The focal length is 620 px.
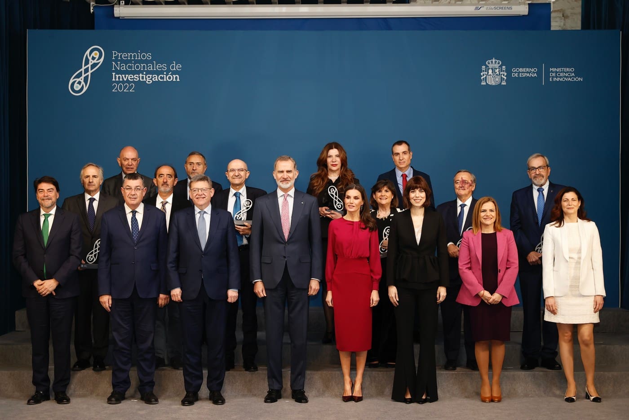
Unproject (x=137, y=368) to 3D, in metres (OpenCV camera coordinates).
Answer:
(-1.30, 1.17, 4.58)

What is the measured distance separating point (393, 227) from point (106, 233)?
206 cm

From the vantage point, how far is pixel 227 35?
21.6 feet

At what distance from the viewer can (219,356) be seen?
450 centimetres

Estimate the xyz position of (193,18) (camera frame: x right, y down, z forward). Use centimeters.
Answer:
(-140, -222, 722)

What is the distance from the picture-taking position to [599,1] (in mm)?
6832

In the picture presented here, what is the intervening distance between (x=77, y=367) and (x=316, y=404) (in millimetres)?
1898

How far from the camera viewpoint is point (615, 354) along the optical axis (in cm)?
518

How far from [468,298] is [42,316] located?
3.10m

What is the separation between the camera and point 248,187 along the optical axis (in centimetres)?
511

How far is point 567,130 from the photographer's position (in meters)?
6.50

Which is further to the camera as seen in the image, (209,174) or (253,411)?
(209,174)

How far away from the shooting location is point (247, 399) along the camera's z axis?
462cm

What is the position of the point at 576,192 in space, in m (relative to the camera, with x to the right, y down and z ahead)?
(1.91, -0.13, 4.53)

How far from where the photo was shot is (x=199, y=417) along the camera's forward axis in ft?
13.8

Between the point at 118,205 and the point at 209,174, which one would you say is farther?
the point at 209,174

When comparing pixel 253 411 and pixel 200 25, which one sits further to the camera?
pixel 200 25

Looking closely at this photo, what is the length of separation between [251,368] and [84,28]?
4976 millimetres

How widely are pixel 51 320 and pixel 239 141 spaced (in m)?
2.81

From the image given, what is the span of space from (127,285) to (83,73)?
121 inches

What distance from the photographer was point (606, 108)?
647 cm
